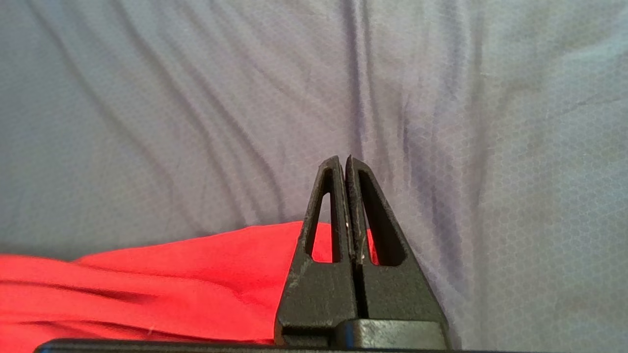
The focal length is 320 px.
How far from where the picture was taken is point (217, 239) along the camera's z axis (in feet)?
0.90

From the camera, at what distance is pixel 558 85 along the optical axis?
0.30m

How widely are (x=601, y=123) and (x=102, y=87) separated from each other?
50.2 centimetres

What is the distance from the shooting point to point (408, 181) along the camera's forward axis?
0.921ft

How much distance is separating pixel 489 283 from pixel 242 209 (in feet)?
0.71

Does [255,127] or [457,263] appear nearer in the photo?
[457,263]

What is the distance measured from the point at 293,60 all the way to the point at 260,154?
0.360 ft

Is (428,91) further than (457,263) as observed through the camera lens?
Yes

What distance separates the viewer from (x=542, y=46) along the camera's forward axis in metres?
0.32

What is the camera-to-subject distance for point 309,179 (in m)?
0.29

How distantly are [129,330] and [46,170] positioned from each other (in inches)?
7.53

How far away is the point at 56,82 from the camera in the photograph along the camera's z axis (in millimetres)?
352

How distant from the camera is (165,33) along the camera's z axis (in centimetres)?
35.8

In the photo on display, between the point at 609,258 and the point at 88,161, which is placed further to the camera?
the point at 88,161

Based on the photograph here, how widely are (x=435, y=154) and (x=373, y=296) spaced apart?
227 millimetres

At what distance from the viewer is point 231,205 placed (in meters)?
0.29

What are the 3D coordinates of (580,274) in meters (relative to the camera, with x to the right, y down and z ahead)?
(0.211, 0.077, 0.250)

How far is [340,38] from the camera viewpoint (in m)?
0.34

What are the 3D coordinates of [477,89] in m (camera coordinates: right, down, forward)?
(0.154, -0.084, 0.300)

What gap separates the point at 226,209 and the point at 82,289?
5.54 inches

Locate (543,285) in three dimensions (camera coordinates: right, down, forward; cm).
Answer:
(18.1, 8.6, 24.9)
